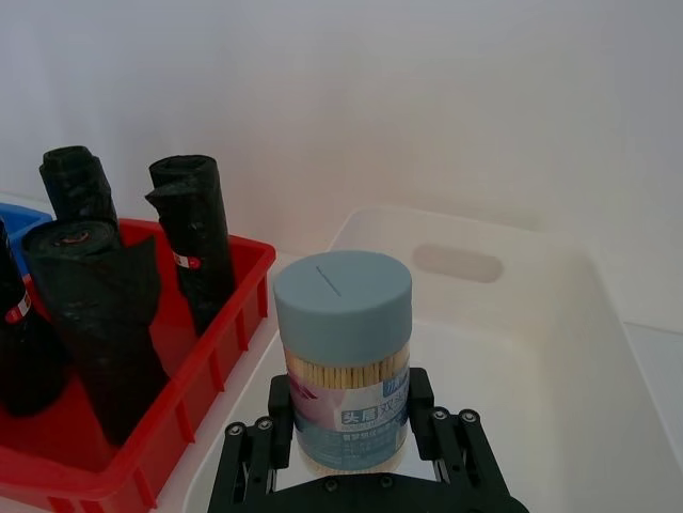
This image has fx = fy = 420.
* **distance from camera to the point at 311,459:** 145 millimetres
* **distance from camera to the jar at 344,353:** 122 millimetres
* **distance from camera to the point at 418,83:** 363 millimetres
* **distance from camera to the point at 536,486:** 270 millimetres
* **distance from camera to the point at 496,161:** 379 millimetres
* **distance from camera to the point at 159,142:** 473 millimetres
